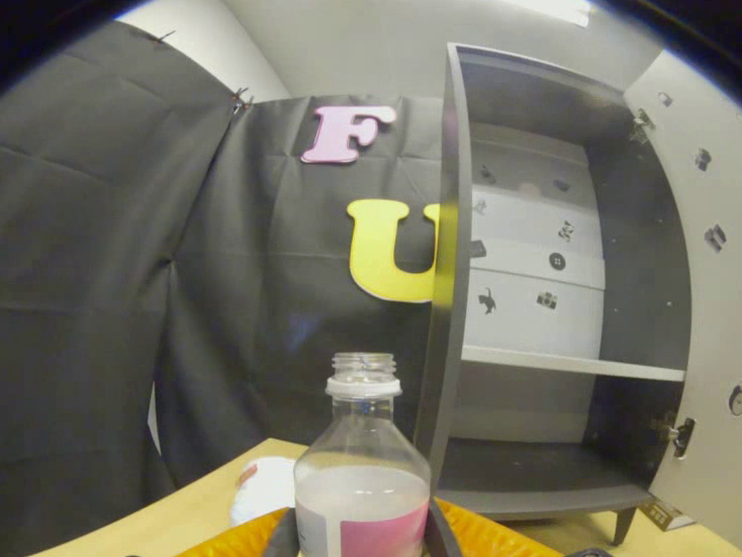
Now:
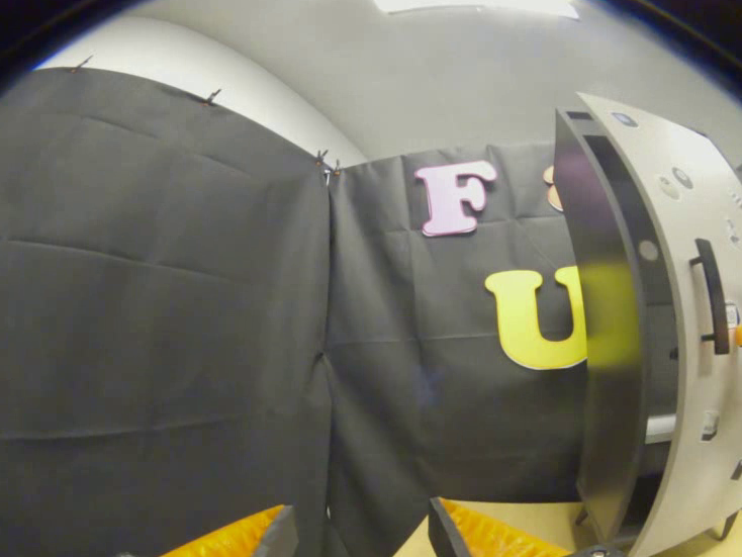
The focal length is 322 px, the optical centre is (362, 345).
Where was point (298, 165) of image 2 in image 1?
[211, 95]
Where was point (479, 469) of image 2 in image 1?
[310, 405]
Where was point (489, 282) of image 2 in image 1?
[352, 207]
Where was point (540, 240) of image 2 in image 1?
[419, 178]
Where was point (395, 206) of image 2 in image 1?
[284, 135]
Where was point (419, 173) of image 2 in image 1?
[319, 110]
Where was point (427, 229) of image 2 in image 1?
[306, 156]
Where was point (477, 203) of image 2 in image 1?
[365, 139]
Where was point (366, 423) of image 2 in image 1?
[200, 341]
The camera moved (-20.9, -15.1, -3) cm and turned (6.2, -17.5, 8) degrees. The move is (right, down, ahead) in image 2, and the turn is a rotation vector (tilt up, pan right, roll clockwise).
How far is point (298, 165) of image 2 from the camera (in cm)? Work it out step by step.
Match in image 1: (211, 95)
Lens distortion: too large to triangulate
Estimated depth ≈ 103.5 cm
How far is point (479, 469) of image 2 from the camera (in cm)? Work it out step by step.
Match in image 1: (310, 405)
Lens distortion: too large to triangulate
Estimated depth ≈ 90.9 cm
